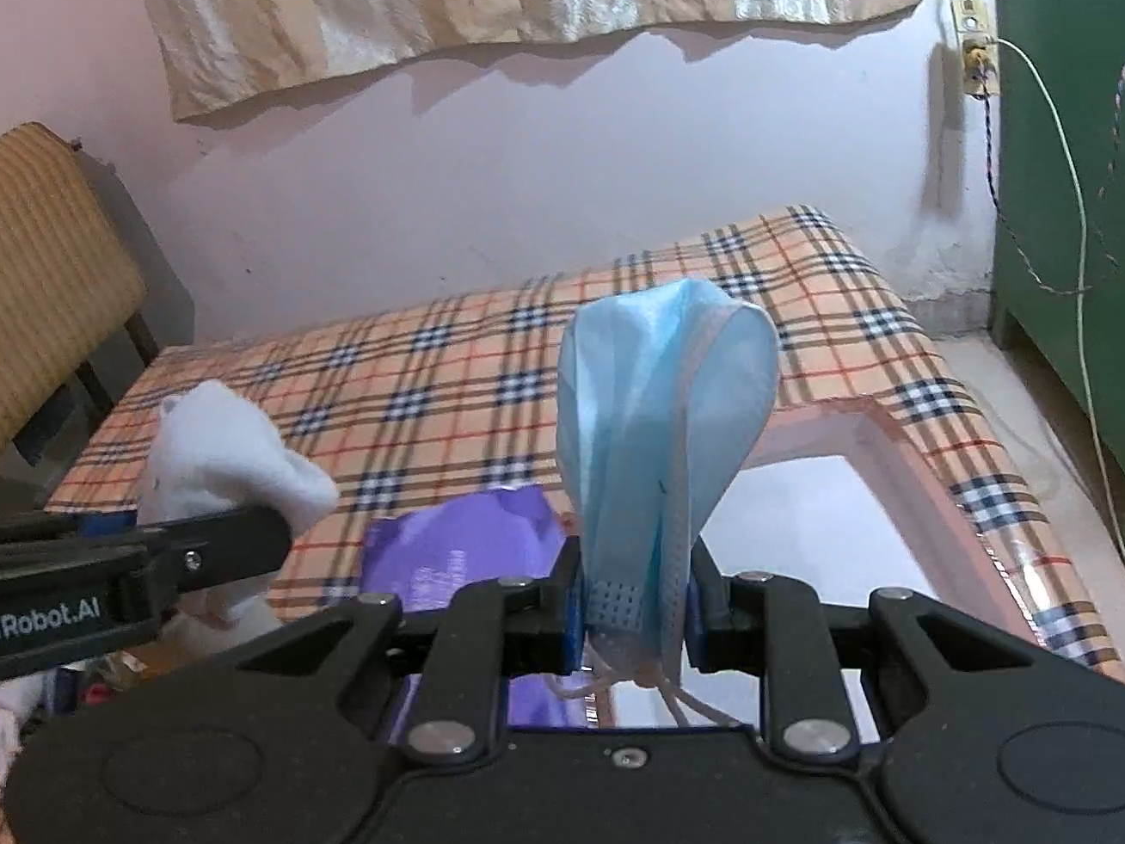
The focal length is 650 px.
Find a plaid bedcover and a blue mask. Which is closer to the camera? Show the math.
Plaid bedcover: at (421, 405), depth: about 50.5 cm
Blue mask: at (666, 374), depth: about 11.8 cm
Depths: 11.8 < 50.5
Answer: blue mask
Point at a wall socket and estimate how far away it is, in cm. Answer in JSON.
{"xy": [971, 9], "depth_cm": 73.5}
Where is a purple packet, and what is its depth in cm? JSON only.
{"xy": [488, 533], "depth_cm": 28.3}
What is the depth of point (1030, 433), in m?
0.911
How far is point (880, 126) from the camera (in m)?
0.935
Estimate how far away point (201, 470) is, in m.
0.137
